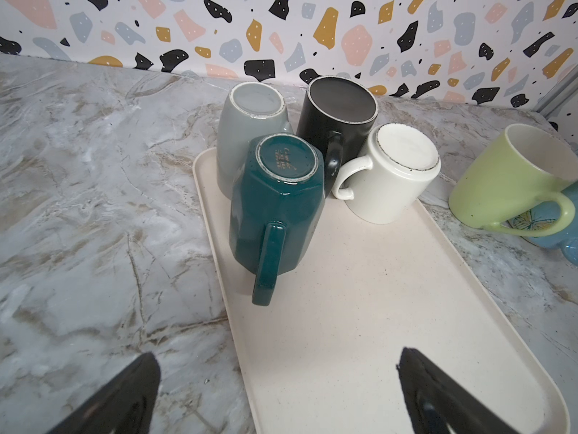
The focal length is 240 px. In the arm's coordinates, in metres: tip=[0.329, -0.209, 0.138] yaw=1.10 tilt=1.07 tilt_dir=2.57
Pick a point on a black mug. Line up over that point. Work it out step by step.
Black mug: at (339, 107)
Spot straight below the gripper: (254, 383)
Error right in the image ≈ 0.064 m
Error up in the image ≈ 0.216 m
Image right, in the arm's axes = (cos(yaw), sin(yaw)) = (cos(1.10), sin(1.10)) = (0.454, 0.891)
Image up, in the arm's axes = (-sin(yaw), cos(yaw)) = (-0.891, 0.454)
Move = error right × image right + error up × image up = 0.064 × (0.454, 0.891) + 0.216 × (-0.891, 0.454) = (-0.163, 0.155) m
Target = tip + move = (0.329, -0.209) + (-0.163, 0.155) = (0.166, -0.054) m
Length of the move = √((-0.163)² + 0.155²) = 0.225 m
Lined up to begin with (within 0.02 m)? 0.225 ≥ 0.02, so no
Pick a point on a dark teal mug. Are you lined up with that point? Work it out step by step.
Dark teal mug: at (279, 179)
Spot straight below the gripper: (254, 383)
Error right in the image ≈ 0.000 m
Error up in the image ≈ 0.103 m
Image right, in the arm's axes = (cos(yaw), sin(yaw)) = (cos(1.10), sin(1.10)) = (0.454, 0.891)
Image up, in the arm's axes = (-sin(yaw), cos(yaw)) = (-0.891, 0.454)
Move = error right × image right + error up × image up = 0.000 × (0.454, 0.891) + 0.103 × (-0.891, 0.454) = (-0.092, 0.047) m
Target = tip + move = (0.329, -0.209) + (-0.092, 0.047) = (0.237, -0.162) m
Length of the move = √((-0.092)² + 0.047²) = 0.103 m
Lined up (within 0.02 m)? 0.103 ≥ 0.02, so no
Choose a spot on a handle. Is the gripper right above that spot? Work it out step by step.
Handle: at (274, 235)
Spot straight below the gripper: (254, 383)
Error right in the image ≈ 0.003 m
Error up in the image ≈ 0.082 m
Image right, in the arm's axes = (cos(yaw), sin(yaw)) = (cos(1.10), sin(1.10)) = (0.454, 0.891)
Image up, in the arm's axes = (-sin(yaw), cos(yaw)) = (-0.891, 0.454)
Move = error right × image right + error up × image up = 0.003 × (0.454, 0.891) + 0.082 × (-0.891, 0.454) = (-0.072, 0.040) m
Target = tip + move = (0.329, -0.209) + (-0.072, 0.040) = (0.257, -0.169) m
Length of the move = √((-0.072)² + 0.040²) = 0.082 m
Lined up (within 0.02 m)? 0.082 ≥ 0.02, so no
